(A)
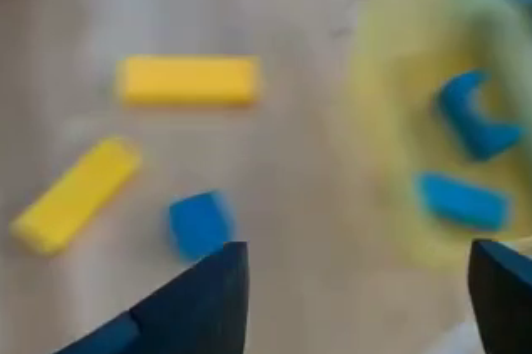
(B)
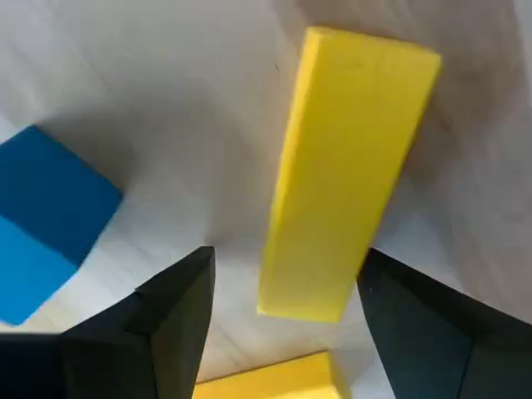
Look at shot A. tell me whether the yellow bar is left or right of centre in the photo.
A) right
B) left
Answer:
B) left
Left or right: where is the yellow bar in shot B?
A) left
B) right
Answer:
B) right
